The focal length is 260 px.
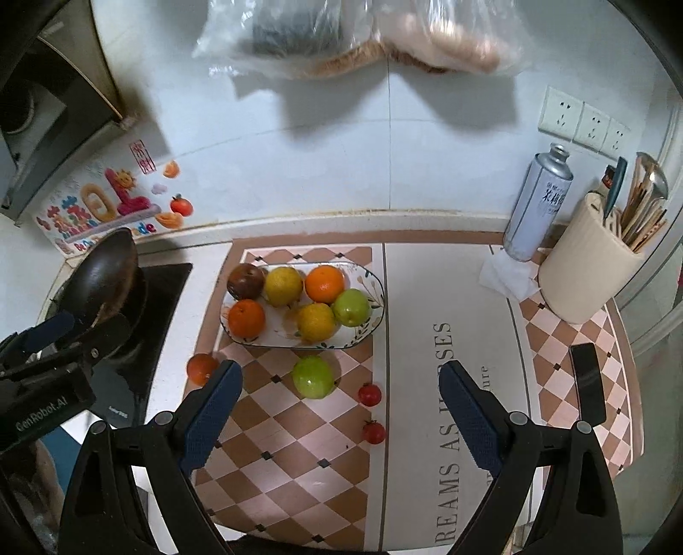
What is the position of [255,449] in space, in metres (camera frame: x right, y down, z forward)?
(-0.122, 0.231, 0.317)

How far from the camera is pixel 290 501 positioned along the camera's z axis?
0.888 ft

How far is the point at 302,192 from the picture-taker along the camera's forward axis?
470 mm

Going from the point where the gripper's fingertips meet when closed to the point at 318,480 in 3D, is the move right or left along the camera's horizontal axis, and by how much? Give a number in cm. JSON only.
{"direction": "left", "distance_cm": 3.0}

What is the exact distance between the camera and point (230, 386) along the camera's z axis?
0.10 metres

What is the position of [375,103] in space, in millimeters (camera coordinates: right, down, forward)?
(53, -275, 315)

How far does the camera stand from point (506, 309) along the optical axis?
1.294 ft

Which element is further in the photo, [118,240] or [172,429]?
[118,240]

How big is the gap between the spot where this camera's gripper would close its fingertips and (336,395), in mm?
254

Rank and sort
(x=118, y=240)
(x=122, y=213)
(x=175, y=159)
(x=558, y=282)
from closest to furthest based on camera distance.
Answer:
(x=558, y=282)
(x=175, y=159)
(x=118, y=240)
(x=122, y=213)

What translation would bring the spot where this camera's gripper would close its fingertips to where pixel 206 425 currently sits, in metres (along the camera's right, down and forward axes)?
(-0.047, 0.010, -0.055)

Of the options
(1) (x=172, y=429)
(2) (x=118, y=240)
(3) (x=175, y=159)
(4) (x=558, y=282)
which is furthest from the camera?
(2) (x=118, y=240)

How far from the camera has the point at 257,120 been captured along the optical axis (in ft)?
1.12

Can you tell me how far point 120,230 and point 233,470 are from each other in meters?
0.54

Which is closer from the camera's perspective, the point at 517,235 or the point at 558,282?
the point at 558,282

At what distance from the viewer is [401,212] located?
491mm

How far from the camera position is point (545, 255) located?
0.45 metres

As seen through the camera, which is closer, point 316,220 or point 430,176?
point 430,176

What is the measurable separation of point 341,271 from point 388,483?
343 mm

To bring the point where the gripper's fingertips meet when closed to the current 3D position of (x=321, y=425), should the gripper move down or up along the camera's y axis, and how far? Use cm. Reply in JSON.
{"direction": "down", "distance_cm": 15.3}

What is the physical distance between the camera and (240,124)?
34.5 cm

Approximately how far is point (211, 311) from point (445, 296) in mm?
428

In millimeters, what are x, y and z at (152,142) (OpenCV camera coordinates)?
(-355, -280, 346)

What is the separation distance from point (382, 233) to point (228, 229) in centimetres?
33.3

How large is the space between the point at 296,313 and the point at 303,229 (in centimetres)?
19.2

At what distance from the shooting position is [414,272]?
0.46 metres

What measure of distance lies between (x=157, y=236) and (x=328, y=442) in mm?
625
